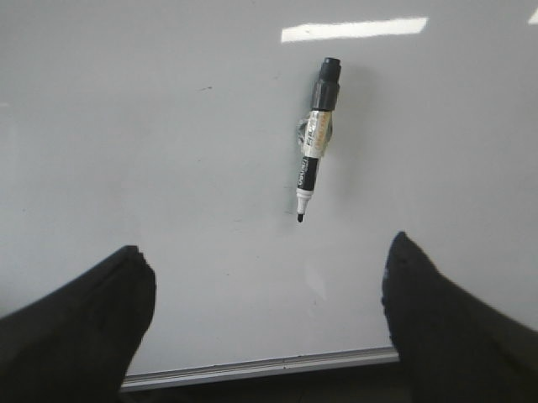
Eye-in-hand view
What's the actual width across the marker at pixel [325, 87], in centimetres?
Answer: 1.9 centimetres.
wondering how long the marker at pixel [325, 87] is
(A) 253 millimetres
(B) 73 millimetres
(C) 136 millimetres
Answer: (C)
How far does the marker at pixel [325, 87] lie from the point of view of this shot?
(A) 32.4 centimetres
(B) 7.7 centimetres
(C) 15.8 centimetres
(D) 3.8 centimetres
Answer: (A)
